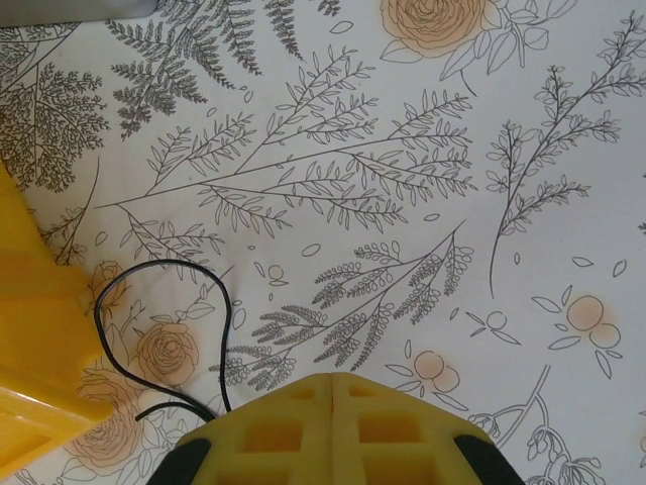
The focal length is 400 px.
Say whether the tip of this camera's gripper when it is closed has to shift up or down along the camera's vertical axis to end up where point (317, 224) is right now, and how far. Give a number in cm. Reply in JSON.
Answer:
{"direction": "up", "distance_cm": 4.2}

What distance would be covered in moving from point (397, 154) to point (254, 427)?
0.112m

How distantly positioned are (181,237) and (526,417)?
14.7 cm

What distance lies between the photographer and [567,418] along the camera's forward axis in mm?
136

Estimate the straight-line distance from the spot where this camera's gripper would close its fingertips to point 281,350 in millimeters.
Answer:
63

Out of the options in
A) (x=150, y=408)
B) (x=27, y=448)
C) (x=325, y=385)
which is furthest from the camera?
(x=150, y=408)

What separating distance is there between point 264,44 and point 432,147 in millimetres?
80

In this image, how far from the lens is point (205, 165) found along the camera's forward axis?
0.162m

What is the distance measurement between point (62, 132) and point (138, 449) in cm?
13.9

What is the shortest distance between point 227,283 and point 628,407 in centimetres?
15.1

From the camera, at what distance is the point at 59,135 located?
0.173 m

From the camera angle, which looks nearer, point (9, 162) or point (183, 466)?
point (183, 466)

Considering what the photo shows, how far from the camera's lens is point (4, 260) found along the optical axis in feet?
0.458

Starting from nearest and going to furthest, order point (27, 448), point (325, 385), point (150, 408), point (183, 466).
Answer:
point (183, 466), point (325, 385), point (27, 448), point (150, 408)

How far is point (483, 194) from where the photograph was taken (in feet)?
0.476

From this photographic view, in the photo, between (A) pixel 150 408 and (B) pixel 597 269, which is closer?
(B) pixel 597 269

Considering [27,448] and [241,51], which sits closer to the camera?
[27,448]

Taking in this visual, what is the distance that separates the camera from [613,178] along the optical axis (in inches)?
5.47

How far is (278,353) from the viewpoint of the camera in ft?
0.502

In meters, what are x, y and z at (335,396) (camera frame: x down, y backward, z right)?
(0.030, -0.077, 0.002)

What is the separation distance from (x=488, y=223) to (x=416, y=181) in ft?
0.100

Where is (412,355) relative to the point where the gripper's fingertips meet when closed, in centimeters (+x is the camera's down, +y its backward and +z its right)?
(0.6, -5.2, 3.1)

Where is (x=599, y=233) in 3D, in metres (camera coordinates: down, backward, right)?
(-0.003, -0.139, 0.097)

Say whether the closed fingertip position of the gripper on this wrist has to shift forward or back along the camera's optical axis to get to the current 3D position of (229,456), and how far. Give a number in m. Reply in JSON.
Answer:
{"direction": "back", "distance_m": 0.034}

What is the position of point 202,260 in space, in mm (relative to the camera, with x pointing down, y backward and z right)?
(7, -160, -50)

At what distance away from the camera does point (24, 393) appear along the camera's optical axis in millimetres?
114

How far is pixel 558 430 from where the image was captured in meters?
0.137
